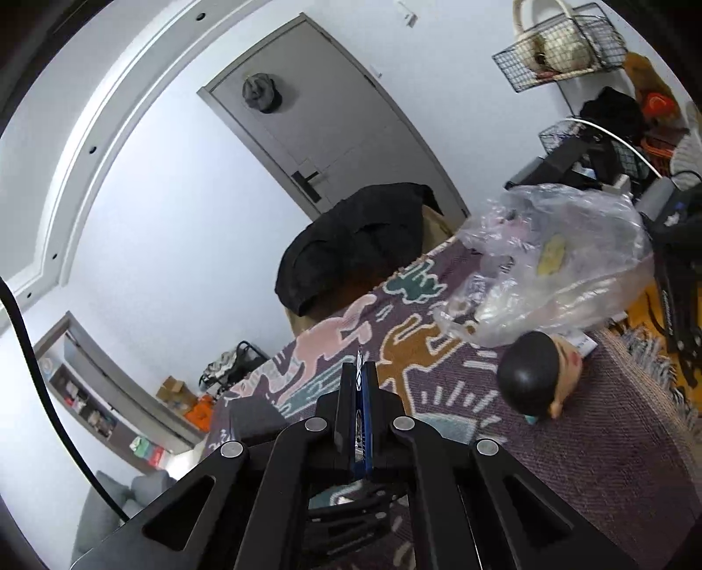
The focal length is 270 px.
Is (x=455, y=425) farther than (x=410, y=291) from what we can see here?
No

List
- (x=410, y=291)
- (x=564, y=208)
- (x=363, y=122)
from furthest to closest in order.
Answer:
(x=363, y=122)
(x=410, y=291)
(x=564, y=208)

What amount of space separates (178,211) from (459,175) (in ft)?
6.066

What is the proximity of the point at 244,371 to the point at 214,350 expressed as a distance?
14.69 inches

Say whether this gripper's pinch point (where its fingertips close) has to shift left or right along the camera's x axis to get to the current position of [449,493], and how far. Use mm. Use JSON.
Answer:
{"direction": "right", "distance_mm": 21}

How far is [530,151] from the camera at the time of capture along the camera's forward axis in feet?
2.081

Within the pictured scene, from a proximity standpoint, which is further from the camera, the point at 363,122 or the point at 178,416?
the point at 178,416

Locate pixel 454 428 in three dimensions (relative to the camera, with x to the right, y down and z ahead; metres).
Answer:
(0.098, 0.126, 0.236)

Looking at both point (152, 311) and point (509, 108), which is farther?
point (152, 311)

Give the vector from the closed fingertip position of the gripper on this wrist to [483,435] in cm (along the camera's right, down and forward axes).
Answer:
(11.8, 8.7, 8.0)

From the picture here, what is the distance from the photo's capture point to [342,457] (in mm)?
71

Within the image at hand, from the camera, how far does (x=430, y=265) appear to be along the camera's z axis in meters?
0.470

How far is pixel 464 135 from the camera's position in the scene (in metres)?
0.965

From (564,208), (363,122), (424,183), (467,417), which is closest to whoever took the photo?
(564,208)

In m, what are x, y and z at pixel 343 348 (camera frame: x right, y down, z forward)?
(-0.021, 0.085, 0.488)

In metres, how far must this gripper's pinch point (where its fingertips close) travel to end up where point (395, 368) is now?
0.244

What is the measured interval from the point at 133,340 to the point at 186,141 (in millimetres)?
1881

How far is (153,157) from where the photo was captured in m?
1.293

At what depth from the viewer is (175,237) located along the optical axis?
62.76 inches

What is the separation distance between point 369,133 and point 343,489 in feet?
5.569

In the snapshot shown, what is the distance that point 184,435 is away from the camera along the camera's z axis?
231.3 cm

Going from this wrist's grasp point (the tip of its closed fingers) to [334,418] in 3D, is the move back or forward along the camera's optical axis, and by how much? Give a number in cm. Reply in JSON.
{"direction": "back", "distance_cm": 4.2}

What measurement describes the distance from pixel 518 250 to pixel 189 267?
2.030 metres

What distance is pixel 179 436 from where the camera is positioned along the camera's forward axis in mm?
2309

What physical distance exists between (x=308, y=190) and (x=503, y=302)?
1557 millimetres

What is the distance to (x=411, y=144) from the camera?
4.788 ft

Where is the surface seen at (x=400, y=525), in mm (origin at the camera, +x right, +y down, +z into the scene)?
(42, 207, 184)
